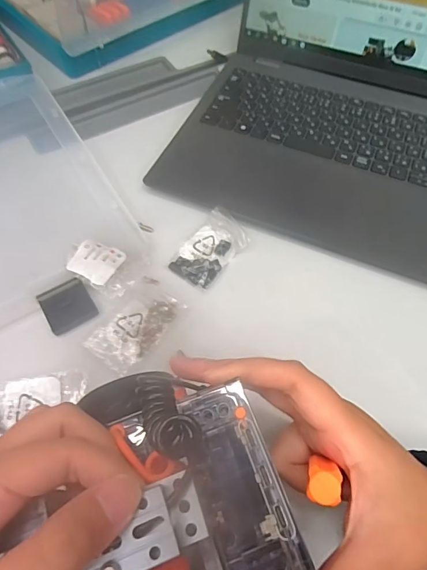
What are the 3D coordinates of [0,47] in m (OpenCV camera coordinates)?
(-0.243, -0.271, 0.451)

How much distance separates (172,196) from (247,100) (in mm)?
153

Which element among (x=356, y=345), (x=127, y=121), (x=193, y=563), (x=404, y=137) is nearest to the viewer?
(x=193, y=563)

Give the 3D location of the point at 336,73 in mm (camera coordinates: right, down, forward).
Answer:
(143, -246, 459)

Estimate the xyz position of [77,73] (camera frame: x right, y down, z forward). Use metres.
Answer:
(-0.167, -0.258, 0.482)

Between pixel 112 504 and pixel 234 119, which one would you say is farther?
pixel 234 119

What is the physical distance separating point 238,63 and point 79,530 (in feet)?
1.627

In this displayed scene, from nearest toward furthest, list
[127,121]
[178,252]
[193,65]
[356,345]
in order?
[356,345]
[178,252]
[127,121]
[193,65]

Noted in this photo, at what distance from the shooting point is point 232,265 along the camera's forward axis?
1.124 feet

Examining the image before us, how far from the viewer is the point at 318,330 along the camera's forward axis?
1.008ft

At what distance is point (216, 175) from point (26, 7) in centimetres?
35.8

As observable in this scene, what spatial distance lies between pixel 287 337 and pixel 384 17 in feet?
1.182

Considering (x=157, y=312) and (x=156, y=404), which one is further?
(x=157, y=312)

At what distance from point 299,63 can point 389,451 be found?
0.442 m

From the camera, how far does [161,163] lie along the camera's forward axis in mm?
393

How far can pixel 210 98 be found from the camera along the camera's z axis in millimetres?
439

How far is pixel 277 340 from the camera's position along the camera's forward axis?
12.11 inches

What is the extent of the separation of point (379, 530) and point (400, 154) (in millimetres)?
342

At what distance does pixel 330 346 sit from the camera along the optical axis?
0.302 meters

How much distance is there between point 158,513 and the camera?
0.143m

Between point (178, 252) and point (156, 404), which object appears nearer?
point (156, 404)

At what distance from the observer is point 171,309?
318 mm

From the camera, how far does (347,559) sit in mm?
167
